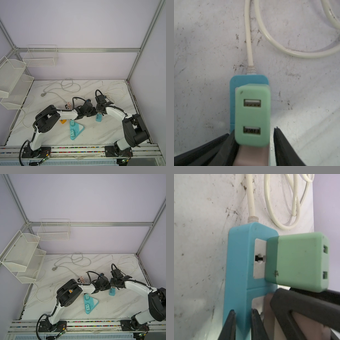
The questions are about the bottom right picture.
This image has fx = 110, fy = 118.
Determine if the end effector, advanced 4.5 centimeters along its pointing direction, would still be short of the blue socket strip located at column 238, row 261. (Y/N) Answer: N
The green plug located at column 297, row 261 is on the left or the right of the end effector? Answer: My answer: right.
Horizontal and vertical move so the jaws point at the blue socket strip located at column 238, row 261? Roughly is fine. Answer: Go 0 centimeters left and 4 centimeters up.
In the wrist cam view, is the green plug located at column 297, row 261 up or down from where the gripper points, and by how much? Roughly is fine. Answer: Just 4 centimeters up.
